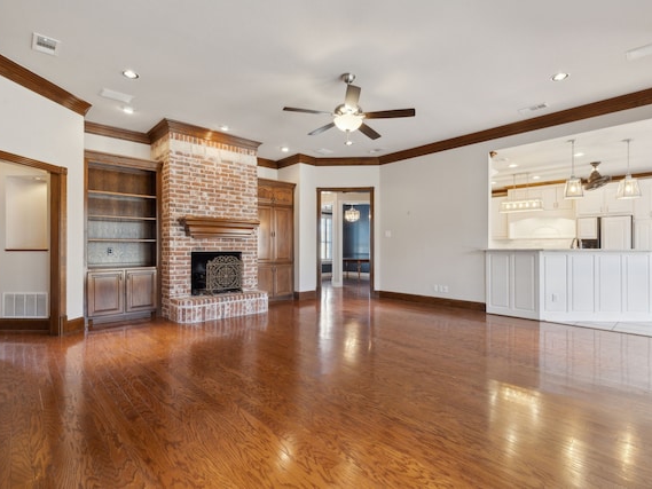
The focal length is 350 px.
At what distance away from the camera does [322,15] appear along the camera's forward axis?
2949 mm

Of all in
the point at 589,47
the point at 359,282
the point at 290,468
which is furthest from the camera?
the point at 359,282

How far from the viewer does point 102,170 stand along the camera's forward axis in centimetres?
553

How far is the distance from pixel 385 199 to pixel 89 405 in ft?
20.2

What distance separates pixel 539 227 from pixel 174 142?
8316 mm

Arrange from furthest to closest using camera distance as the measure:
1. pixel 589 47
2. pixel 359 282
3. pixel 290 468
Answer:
pixel 359 282 → pixel 589 47 → pixel 290 468

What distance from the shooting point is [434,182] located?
6671 millimetres

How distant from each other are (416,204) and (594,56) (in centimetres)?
373

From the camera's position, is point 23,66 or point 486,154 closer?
point 23,66

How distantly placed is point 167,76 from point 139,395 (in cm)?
333

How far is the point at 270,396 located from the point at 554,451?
5.84ft

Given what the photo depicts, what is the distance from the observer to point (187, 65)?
3.78m

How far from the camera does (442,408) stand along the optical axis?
7.84 ft

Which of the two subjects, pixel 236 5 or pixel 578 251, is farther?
pixel 578 251

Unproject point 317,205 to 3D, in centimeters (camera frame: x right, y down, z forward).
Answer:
(-17, -85, 770)

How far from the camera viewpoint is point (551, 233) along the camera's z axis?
8466 millimetres

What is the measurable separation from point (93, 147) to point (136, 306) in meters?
2.57

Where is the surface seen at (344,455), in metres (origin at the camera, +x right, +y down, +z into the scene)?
(0.10, 1.11, 1.85)

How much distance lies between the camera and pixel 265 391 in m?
2.69

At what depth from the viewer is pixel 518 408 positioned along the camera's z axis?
7.77 ft

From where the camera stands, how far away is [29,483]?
1.66 meters

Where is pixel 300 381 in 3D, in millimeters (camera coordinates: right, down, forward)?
(-202, 1117, 2868)
